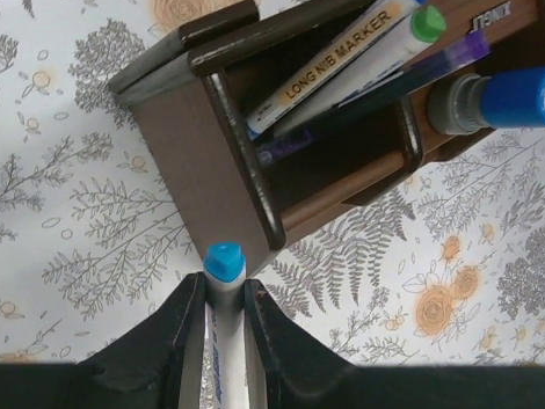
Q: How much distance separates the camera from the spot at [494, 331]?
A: 44.3 centimetres
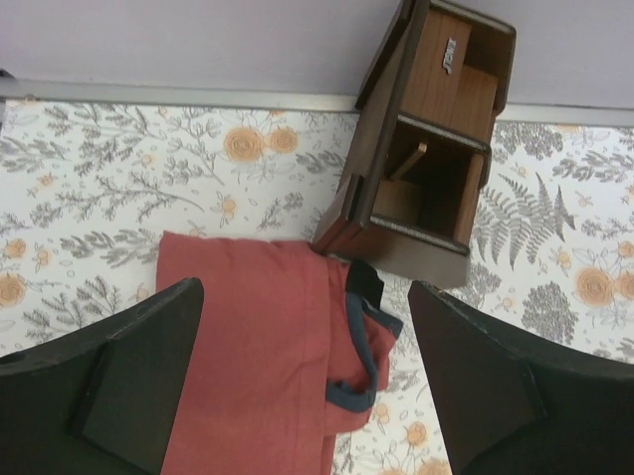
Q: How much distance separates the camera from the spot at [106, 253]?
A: 36.0 centimetres
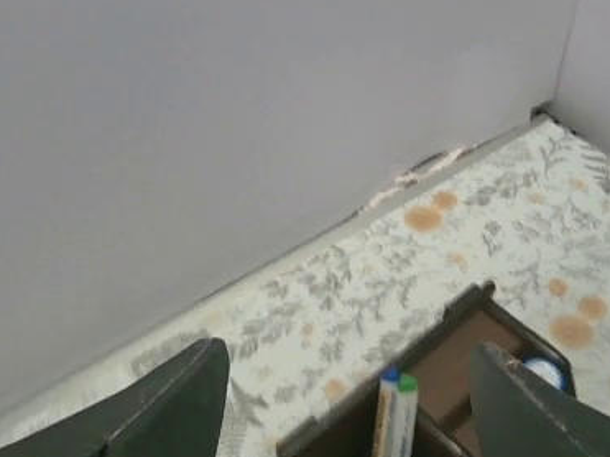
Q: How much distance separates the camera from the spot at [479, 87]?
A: 76.4 centimetres
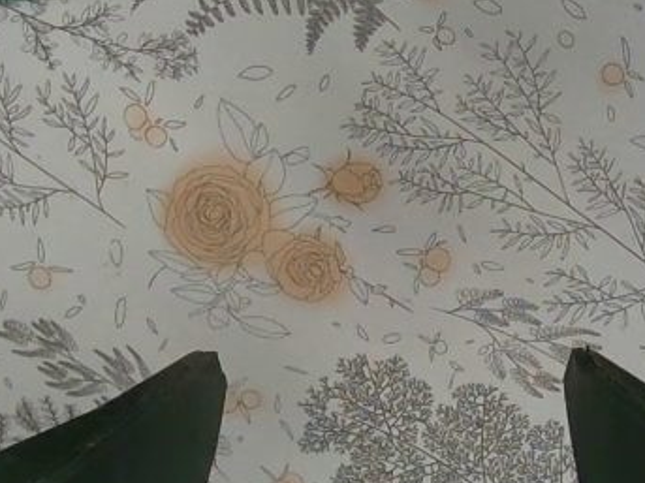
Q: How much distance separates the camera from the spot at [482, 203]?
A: 28.6 centimetres
